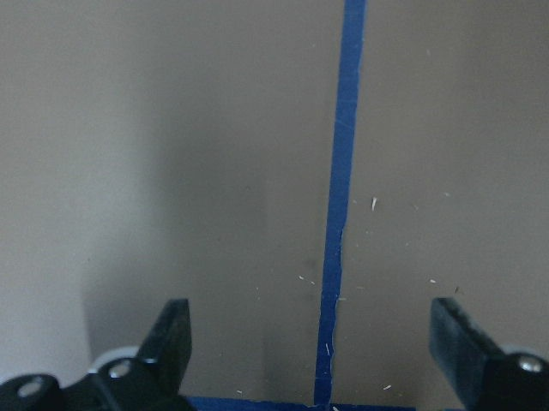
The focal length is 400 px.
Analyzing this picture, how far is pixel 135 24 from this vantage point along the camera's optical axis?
18.4cm

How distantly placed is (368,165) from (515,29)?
0.088 meters

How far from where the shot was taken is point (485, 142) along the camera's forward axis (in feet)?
0.626

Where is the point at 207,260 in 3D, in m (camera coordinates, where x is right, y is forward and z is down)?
(-0.039, 0.211, 0.030)

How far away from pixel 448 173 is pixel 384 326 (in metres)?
0.088

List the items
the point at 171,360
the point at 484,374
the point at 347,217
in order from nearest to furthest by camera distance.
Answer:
the point at 484,374
the point at 171,360
the point at 347,217

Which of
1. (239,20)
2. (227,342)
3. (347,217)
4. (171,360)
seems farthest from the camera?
(227,342)

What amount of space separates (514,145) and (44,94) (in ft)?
0.746

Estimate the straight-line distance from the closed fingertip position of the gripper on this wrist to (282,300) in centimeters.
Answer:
5.8

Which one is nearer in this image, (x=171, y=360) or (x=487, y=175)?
(x=171, y=360)

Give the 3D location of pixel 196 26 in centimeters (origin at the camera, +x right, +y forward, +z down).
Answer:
(-3.9, 18.3, -8.2)

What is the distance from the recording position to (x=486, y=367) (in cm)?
10.2

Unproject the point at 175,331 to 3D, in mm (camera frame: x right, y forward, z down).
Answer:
(-33, 124, 40)

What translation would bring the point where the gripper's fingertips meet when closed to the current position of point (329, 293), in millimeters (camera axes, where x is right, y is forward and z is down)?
(14, 54, 9)

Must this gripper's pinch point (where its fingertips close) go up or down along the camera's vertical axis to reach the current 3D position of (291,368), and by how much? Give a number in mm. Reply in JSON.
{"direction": "down", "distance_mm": 54}

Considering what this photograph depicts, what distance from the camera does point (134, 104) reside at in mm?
193

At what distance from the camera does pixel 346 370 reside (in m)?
0.224

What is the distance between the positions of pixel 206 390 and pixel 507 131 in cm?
21.1

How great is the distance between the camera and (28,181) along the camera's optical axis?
205 mm

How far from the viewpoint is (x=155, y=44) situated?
186 mm

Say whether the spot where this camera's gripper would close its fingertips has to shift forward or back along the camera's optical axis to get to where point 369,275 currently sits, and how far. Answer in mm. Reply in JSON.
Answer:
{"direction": "forward", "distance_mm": 51}

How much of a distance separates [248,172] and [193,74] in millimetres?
53

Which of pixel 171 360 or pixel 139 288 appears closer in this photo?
pixel 171 360

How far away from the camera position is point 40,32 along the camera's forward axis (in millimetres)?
186

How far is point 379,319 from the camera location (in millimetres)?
216

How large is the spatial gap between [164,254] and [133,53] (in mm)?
101
